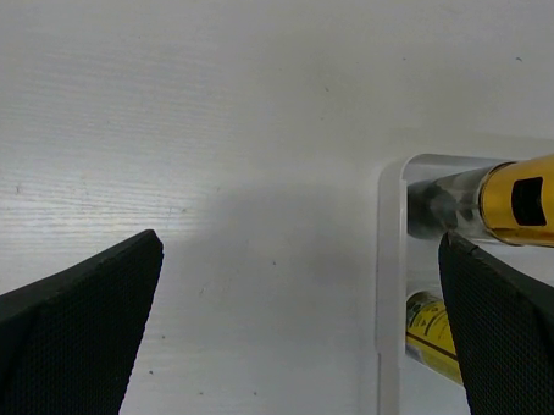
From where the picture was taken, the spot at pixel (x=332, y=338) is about 328 mm away.
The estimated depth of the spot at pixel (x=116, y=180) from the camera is 313 mm.
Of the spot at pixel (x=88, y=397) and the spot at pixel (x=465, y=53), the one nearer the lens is the spot at pixel (x=88, y=397).
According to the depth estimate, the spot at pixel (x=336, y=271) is 330 mm from the camera.
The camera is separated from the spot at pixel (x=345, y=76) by 336 mm.
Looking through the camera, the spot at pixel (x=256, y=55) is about 328 mm away.
